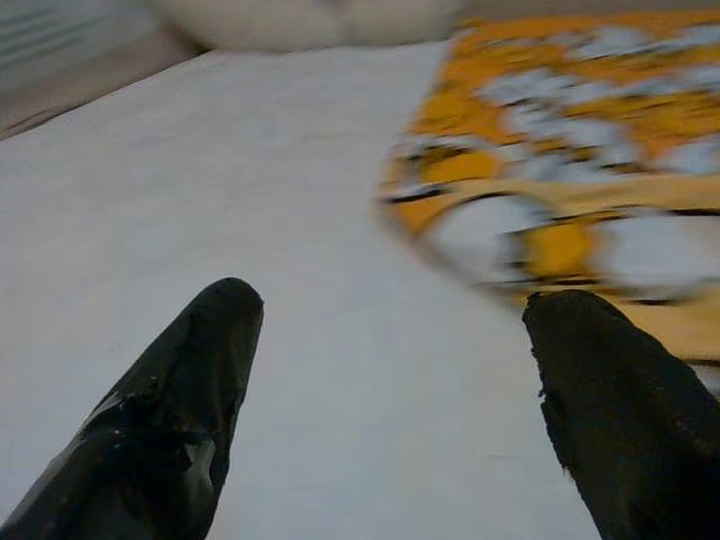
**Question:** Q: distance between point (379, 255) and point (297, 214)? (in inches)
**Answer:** 5 inches

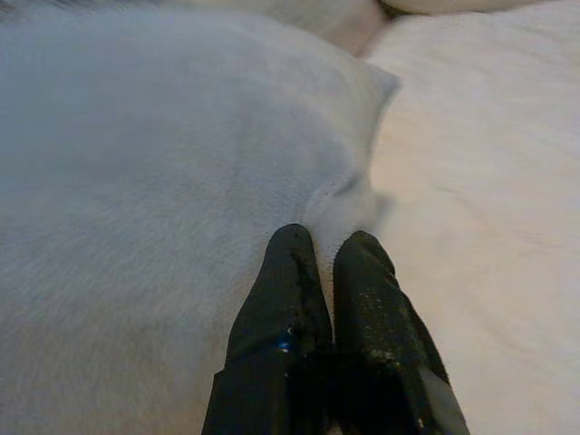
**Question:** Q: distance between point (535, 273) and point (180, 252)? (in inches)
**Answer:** 12 inches

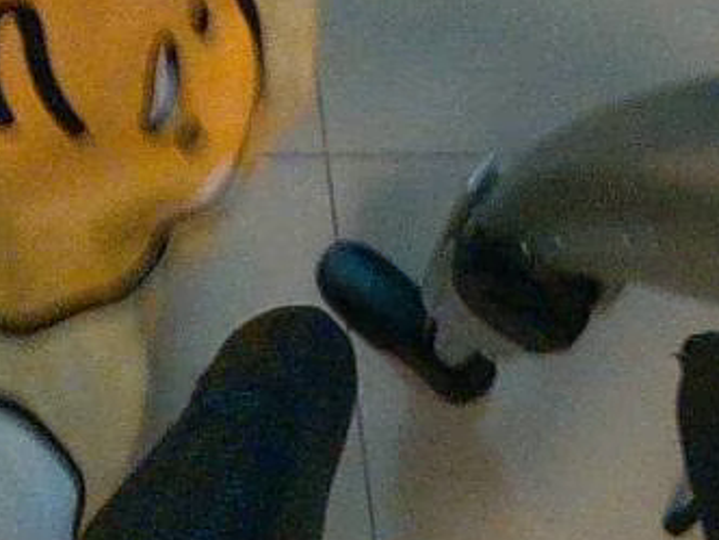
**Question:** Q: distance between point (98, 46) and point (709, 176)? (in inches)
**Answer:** 8 inches

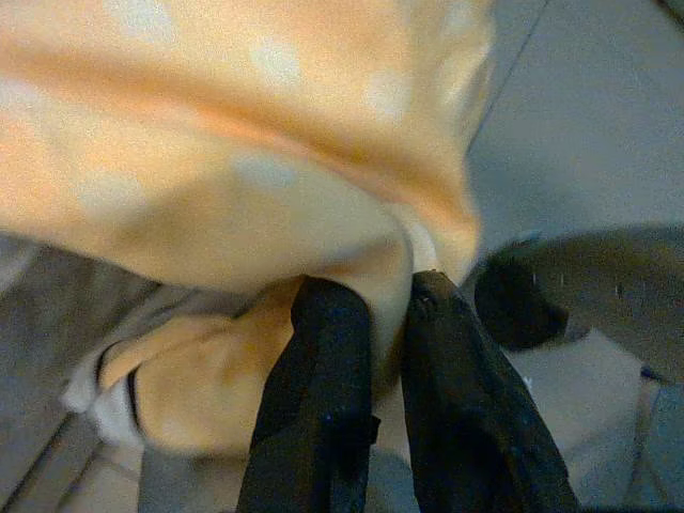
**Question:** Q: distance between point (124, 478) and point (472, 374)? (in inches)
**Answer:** 24 inches

